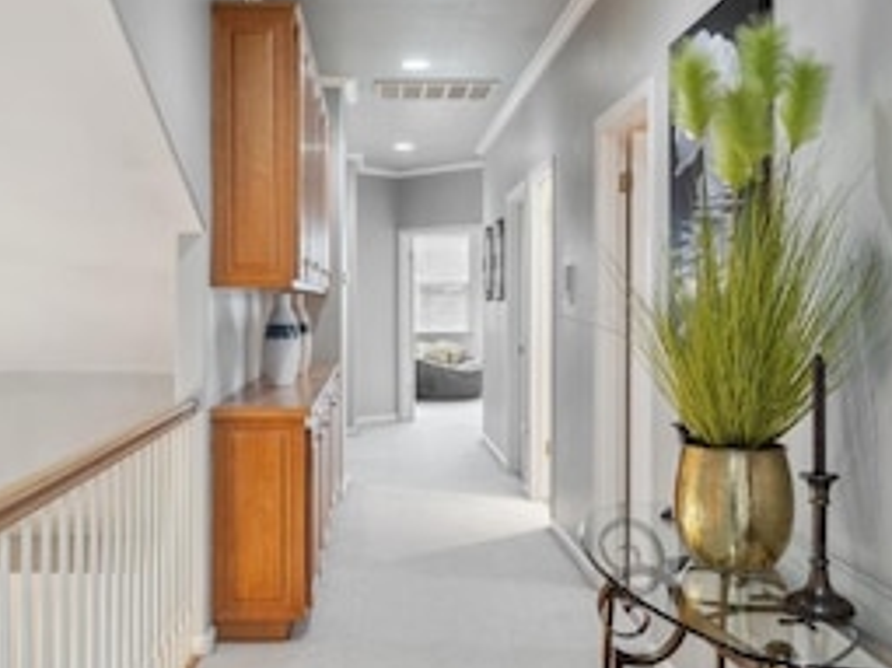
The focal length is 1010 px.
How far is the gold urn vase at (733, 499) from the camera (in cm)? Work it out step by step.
Edge pixels: (733, 446), (733, 576)
True size ~ 22.6 cm
Apparent size = 576 - 446 = 130 px
Depth = focal length * true size / apparent size = 1010 * 22.6 / 130 = 175.6 cm
